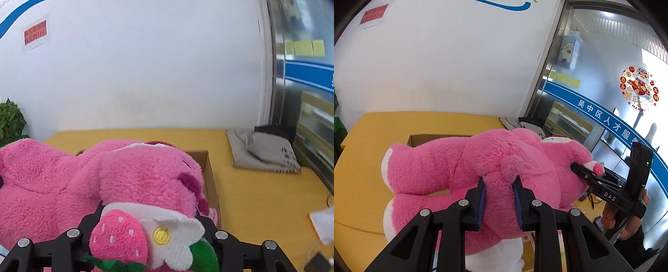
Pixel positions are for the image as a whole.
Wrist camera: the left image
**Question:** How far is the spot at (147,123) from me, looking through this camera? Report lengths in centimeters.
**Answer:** Along the camera's viewing axis, the spot at (147,123) is 98.9 centimeters out.

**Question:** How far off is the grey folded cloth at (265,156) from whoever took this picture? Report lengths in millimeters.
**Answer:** The grey folded cloth at (265,156) has a depth from the camera of 591 millimeters.

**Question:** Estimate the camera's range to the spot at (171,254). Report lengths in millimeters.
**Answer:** In this image, the depth of the spot at (171,254) is roughly 60 millimeters.

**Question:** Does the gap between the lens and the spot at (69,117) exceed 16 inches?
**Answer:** Yes

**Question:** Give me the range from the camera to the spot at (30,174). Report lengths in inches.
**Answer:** Relative to the camera, the spot at (30,174) sits at a depth of 4.9 inches.

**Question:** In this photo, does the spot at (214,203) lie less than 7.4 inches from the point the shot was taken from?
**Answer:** No

